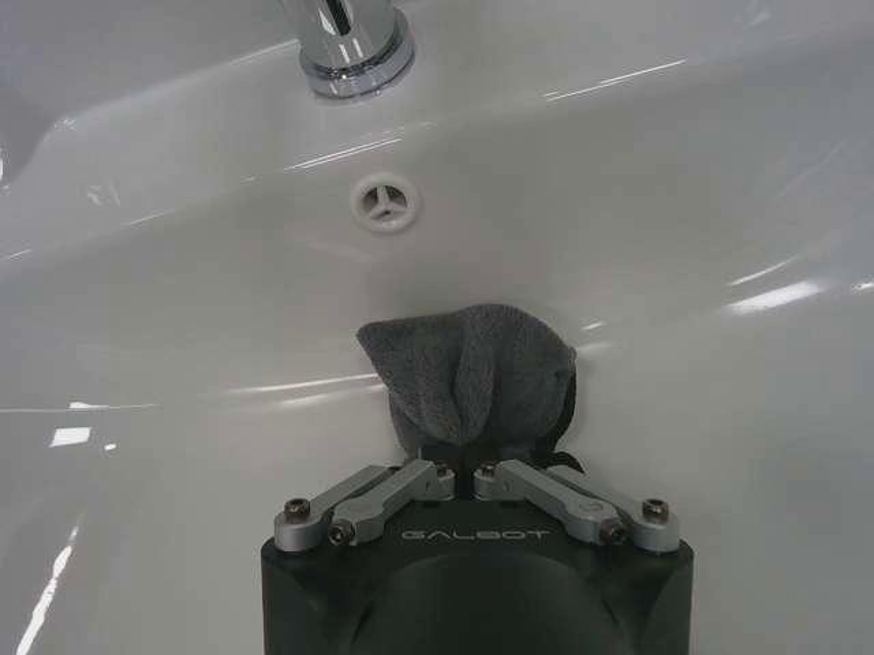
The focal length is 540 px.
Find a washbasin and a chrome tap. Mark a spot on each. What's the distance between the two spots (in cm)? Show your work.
Washbasin: pixel (164, 273), depth ≈ 23.5 cm
Chrome tap: pixel (342, 41), depth ≈ 20.7 cm
Offset in the image plane ≈ 12.1 cm
Depth offset = 23.5 - 20.7 = 2.8 cm
Distance = √(offset in the image plane² + depth offset²) = √(12.1² + 2.8²) = 12.4 cm
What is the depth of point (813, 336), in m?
0.217
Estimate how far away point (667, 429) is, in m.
0.230
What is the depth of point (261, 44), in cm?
24.7
